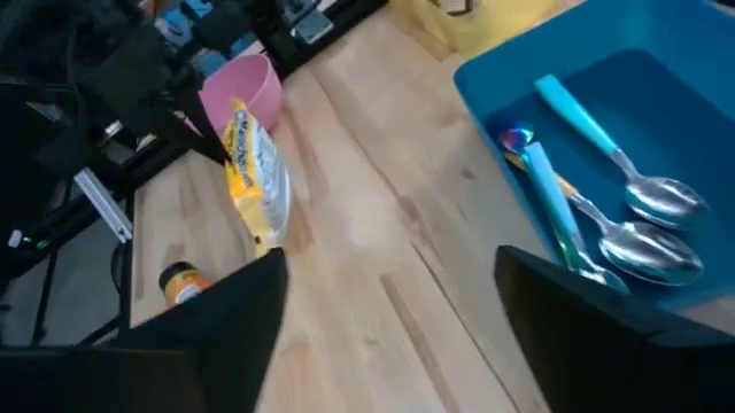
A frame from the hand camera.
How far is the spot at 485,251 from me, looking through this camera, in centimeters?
approx. 32.3 cm

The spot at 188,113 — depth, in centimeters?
approx. 30.7 cm

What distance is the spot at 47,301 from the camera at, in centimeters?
approx. 223.6 cm

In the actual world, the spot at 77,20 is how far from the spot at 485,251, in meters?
approx. 0.348 m

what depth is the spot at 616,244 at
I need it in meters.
approx. 0.265 m

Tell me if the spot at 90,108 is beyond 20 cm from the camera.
yes

